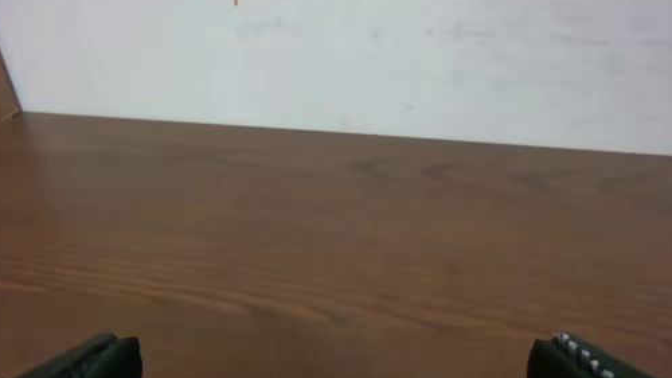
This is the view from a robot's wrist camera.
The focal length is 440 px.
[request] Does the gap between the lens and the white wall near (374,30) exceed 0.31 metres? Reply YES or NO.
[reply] YES.
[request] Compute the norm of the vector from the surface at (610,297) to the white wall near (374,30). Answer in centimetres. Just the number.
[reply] 39.2
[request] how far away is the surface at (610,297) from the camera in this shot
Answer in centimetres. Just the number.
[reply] 34.5
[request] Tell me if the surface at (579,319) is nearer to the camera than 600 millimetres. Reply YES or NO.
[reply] YES.
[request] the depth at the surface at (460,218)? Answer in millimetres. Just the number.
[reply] 440
